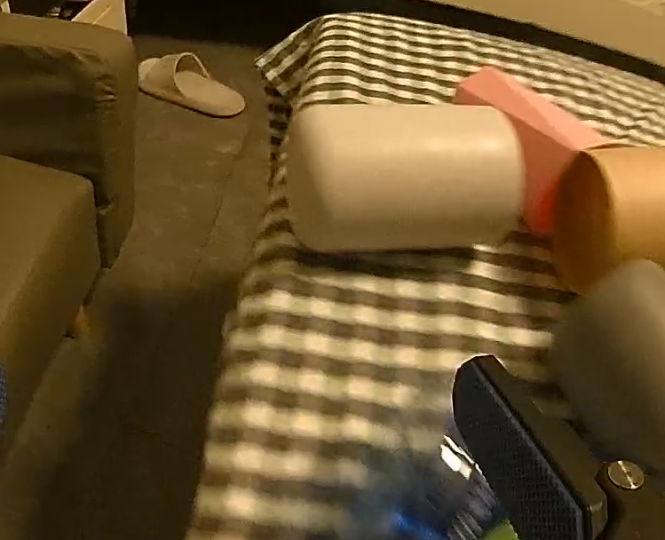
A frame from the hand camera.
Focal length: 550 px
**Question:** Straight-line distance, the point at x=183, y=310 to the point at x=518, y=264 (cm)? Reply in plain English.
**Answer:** Going straight from the point at x=183, y=310 to the point at x=518, y=264 covers 64.8 cm.

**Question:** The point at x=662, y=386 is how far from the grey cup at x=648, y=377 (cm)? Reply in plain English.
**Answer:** Taking depth into account, the grey cup at x=648, y=377 and the point at x=662, y=386 are 0.7 cm apart.

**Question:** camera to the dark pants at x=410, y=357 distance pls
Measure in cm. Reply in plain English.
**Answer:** No dark pants in view, so I can't say.

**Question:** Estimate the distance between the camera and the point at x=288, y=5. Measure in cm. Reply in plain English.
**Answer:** The distance between the camera and the point at x=288, y=5 comes out to 133.0 cm.

